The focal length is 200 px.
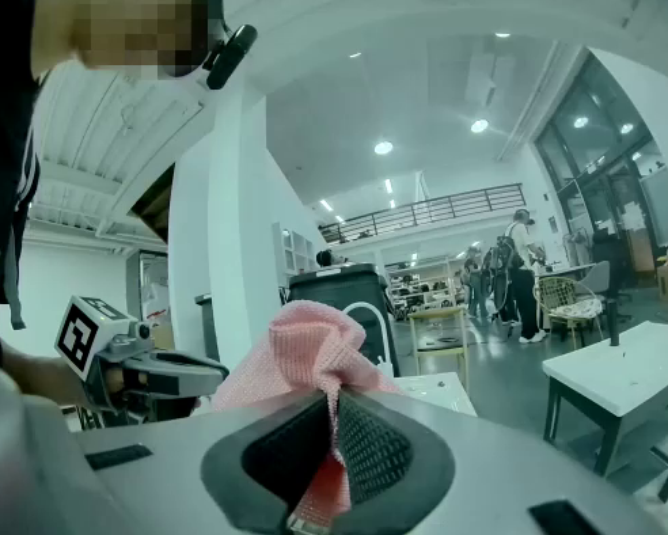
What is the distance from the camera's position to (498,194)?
5322 millimetres

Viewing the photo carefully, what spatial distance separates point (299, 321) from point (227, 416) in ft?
0.200

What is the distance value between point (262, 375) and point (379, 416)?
0.236ft

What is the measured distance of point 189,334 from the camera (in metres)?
1.425

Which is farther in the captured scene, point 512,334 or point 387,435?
point 512,334

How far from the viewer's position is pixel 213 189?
36.76 inches

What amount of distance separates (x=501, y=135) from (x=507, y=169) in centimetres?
125.9

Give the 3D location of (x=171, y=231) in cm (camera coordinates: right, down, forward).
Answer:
(-137.9, -32.5, 148.5)

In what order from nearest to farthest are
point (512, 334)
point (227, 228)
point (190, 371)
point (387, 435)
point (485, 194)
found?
point (387, 435) < point (190, 371) < point (227, 228) < point (512, 334) < point (485, 194)

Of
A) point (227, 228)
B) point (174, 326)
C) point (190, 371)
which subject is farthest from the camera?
point (174, 326)

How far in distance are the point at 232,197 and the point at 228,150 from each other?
0.313 m

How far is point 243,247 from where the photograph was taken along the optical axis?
0.849m

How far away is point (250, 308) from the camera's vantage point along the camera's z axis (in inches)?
31.67

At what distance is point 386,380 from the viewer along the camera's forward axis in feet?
0.355

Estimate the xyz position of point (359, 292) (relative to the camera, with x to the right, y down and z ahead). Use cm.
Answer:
(13.8, 13.8, 111.2)

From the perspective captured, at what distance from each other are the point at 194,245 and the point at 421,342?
6.642ft

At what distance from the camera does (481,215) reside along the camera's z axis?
5494mm

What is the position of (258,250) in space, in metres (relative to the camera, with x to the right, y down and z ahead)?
(-0.355, -0.082, 0.935)

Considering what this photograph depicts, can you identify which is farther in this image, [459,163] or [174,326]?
[459,163]

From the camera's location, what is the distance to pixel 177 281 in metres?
1.452

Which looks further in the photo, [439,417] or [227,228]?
[227,228]

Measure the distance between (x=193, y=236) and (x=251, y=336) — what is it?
4.256ft

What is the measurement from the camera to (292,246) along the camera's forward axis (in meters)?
2.808
